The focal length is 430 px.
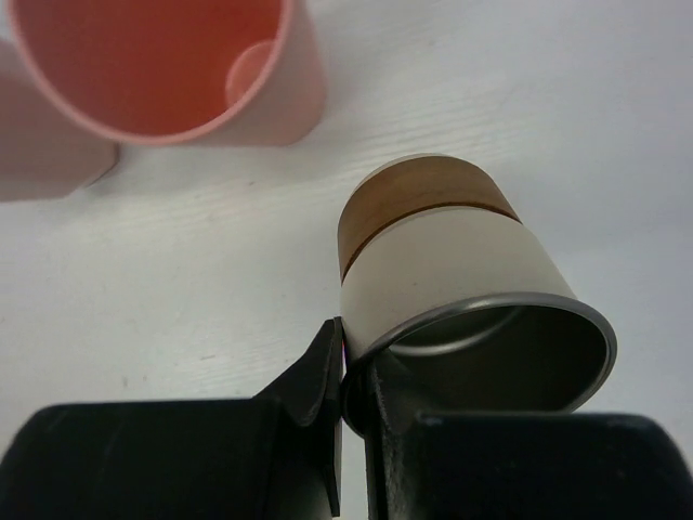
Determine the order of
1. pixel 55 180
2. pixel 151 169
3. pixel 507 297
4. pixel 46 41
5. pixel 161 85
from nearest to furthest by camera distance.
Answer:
1. pixel 507 297
2. pixel 46 41
3. pixel 161 85
4. pixel 55 180
5. pixel 151 169

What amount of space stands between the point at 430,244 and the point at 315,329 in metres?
0.16

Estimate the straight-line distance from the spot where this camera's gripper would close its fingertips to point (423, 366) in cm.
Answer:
3.5

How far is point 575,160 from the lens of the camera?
0.768 feet

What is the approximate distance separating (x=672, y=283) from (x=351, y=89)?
0.21 m

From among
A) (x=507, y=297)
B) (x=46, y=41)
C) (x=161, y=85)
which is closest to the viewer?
(x=507, y=297)

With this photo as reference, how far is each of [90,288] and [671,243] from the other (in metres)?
0.35

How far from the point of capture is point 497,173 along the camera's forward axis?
23.9 cm

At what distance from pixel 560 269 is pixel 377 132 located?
13.1 cm

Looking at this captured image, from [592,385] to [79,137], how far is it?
251mm

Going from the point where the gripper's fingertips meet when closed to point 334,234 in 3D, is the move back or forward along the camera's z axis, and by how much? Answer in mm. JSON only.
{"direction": "forward", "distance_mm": 105}

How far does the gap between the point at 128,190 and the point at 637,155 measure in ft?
0.97

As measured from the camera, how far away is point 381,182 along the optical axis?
5.71 inches

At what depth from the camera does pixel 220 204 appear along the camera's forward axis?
10.14 inches

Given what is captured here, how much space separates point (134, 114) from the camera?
153 millimetres

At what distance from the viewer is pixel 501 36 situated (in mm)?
227

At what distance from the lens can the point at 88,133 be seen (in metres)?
0.22

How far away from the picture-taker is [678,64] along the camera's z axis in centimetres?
22.1

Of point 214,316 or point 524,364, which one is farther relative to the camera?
point 214,316

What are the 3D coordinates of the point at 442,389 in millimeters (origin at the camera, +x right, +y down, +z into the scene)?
(31, 44, 153)

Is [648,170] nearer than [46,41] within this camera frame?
No

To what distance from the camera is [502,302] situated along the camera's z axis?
0.10 meters

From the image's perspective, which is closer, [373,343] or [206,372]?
[373,343]

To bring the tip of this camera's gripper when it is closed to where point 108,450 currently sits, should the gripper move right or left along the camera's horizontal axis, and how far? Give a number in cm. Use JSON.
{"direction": "left", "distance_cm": 1.7}

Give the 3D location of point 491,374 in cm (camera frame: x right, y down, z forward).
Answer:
(4.9, 3.9, 15.3)

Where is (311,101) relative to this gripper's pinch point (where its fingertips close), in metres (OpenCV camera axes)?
(-0.019, -0.096, 0.051)

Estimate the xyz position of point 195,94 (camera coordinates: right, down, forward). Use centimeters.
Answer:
(-7.9, -8.5, 21.0)
